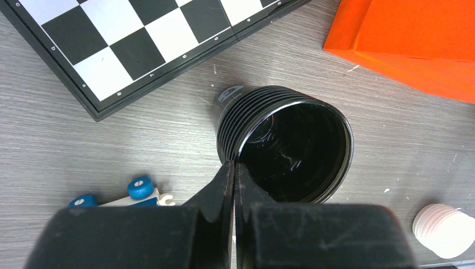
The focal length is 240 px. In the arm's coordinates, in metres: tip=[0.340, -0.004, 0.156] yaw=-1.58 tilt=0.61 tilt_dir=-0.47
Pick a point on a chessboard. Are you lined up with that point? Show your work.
Chessboard: pixel (116, 46)
Spot straight below the gripper: (223, 150)
Error right in the picture ≈ -0.073 m
Error up in the picture ≈ 0.071 m
Picture right, in the arm's axes = (cos(yaw), sin(yaw)) = (cos(-1.58), sin(-1.58)) = (-0.009, -1.000)
Picture up, in the arm's axes = (-sin(yaw), cos(yaw)) = (1.000, -0.009)
Move = error right * picture right + error up * picture up = -0.073 * (-0.009, -1.000) + 0.071 * (1.000, -0.009) = (0.072, 0.072) m
Goal = tip + move = (0.340, -0.004) + (0.072, 0.072) = (0.412, 0.068) m
Length of the move = sqrt(0.072^2 + 0.072^2) = 0.102 m
Lined up (within 0.02 m)? 0.102 >= 0.02, so no
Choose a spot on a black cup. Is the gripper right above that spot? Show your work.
Black cup: pixel (284, 134)
Spot straight below the gripper: (223, 150)
Error right in the picture ≈ 0.071 m
Error up in the picture ≈ -0.009 m, ignoring height (the point only appears above the landing spot because of the viewpoint)
Picture right, in the arm's axes = (cos(yaw), sin(yaw)) = (cos(-1.58), sin(-1.58)) = (-0.009, -1.000)
Picture up, in the arm's axes = (-sin(yaw), cos(yaw)) = (1.000, -0.009)
Move = error right * picture right + error up * picture up = 0.071 * (-0.009, -1.000) + (-0.009) * (1.000, -0.009) = (-0.010, -0.071) m
Goal = tip + move = (0.340, -0.004) + (-0.010, -0.071) = (0.330, -0.075) m
Length of the move = sqrt((-0.010)^2 + (-0.071)^2) = 0.072 m
Lined up (within 0.02 m)? 0.072 >= 0.02, so no
